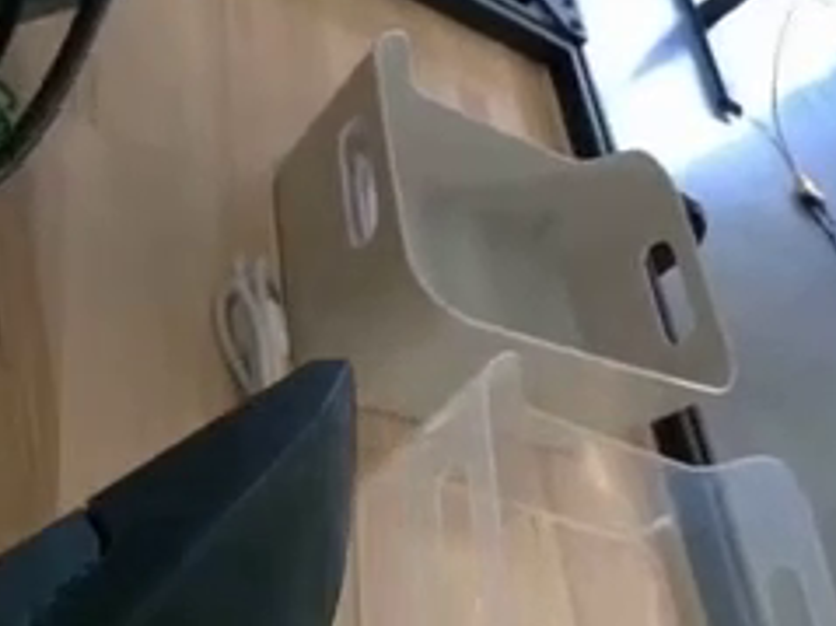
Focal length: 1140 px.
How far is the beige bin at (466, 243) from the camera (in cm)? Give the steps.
True size ~ 22.0 cm
Opposite edges: (280, 168), (722, 386)
Apparent size = sqrt((722 - 280)**2 + (386 - 168)**2) = 493 px
Distance from the camera = focal length * true size / apparent size = 1140 * 22.0 / 493 = 50.9 cm
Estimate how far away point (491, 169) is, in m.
0.551
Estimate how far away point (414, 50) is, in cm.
62.8
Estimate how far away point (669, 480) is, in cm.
53.6
